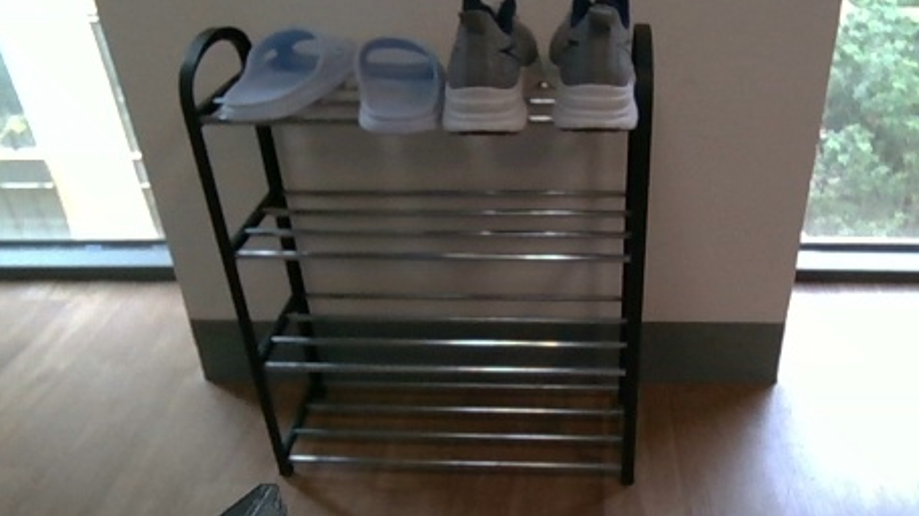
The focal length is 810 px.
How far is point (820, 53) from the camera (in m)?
1.02
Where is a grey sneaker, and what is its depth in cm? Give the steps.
Location: (494, 69)
Edges: (491, 9), (491, 130)
Size in pixels = 130 - 9 = 121 px
Actual size: about 12.0 cm
Distance from the camera = focal length * actual size / size in pixels = 810 * 12.0 / 121 = 80.3 cm
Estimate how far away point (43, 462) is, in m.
1.14
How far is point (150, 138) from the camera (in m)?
1.10
